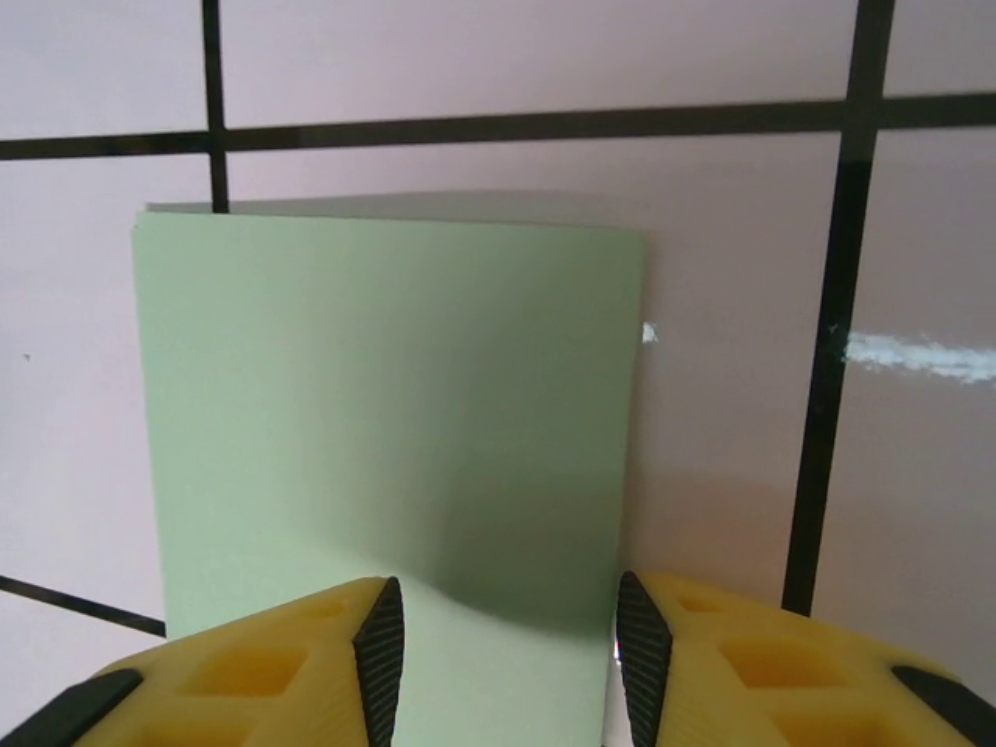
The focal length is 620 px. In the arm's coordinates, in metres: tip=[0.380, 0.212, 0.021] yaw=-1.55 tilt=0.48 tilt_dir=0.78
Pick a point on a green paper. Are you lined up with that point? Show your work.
Green paper: pixel (385, 397)
Spot straight below the gripper: (528, 581)
Gap right in the picture ≈ -0.024 m
Gap up in the picture ≈ 0.031 m
Picture right, in the arm's axes = (cos(yaw), sin(yaw)) = (cos(-1.55), sin(-1.55)) = (0.021, -1.000)
Picture up, in the arm's axes = (-sin(yaw), cos(yaw)) = (1.000, 0.021)
Move = gap right × picture right + gap up × picture up = -0.024 × (0.021, -1.000) + 0.031 × (1.000, 0.021) = (0.030, 0.025) m
Target = tip + move = (0.380, 0.212) + (0.030, 0.025) = (0.410, 0.237) m
Length of the move = √(0.030² + 0.025²) = 0.039 m
Lined up (within 0.02 m)? 0.039 ≥ 0.02, so no
